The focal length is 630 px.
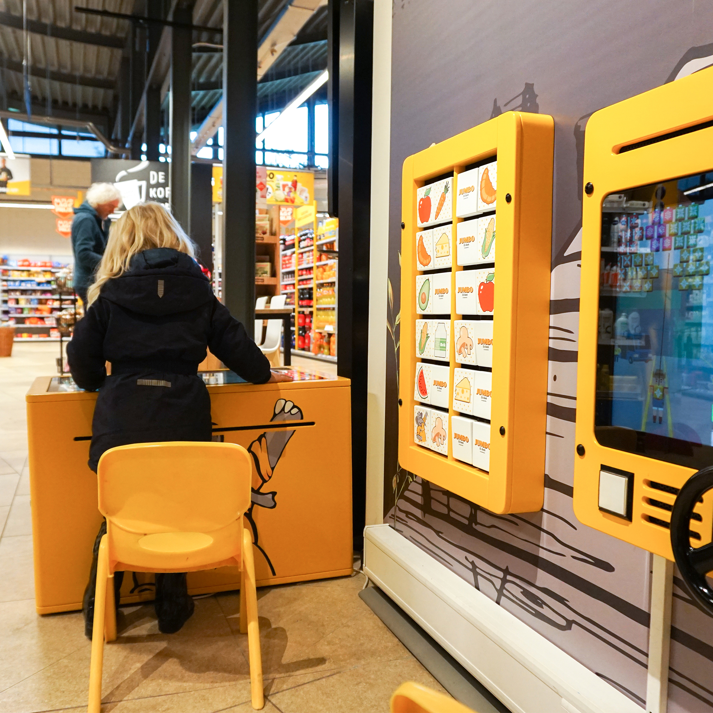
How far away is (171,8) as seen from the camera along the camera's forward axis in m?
8.60

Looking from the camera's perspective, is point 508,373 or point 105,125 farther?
point 105,125

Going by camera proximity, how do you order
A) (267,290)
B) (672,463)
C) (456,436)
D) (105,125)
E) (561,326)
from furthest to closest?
(105,125) → (267,290) → (456,436) → (561,326) → (672,463)

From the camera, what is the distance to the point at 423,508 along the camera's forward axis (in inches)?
95.1

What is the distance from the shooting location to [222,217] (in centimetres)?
519

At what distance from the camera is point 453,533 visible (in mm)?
2217

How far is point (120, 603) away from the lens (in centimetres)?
252

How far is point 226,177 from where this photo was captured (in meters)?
4.95

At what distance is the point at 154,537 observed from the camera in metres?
1.89

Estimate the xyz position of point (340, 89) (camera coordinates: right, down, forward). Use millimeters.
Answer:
(-77, -1267, 3000)

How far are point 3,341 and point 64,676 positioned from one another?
1416 centimetres

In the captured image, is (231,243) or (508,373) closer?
(508,373)

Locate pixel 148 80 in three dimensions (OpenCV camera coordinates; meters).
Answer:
(-3.88, -5.14, 11.80)

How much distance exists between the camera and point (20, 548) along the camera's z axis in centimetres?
317

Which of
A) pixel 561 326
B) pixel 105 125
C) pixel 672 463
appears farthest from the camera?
pixel 105 125

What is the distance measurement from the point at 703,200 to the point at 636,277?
201mm

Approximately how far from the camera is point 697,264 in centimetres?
114

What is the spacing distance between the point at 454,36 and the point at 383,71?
608mm

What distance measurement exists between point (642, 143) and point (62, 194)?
21.6 metres

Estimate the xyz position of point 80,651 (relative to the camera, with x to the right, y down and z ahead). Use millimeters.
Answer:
(-947, 1013, 2176)

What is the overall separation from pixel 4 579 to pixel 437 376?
2.14 meters

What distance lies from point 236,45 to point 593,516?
16.1 ft

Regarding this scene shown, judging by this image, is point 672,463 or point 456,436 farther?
point 456,436
